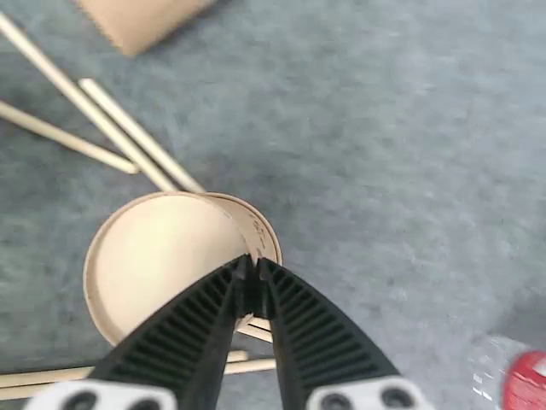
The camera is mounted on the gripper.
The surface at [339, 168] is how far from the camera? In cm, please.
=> 26.1 centimeters.
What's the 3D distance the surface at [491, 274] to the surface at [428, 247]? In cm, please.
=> 7.3 centimeters.
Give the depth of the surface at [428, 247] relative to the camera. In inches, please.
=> 11.6 inches.
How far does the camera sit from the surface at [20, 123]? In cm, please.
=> 19.1 centimeters.
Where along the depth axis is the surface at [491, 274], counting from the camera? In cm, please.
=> 32.1 centimeters.
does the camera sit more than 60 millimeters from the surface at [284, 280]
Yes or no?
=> Yes.
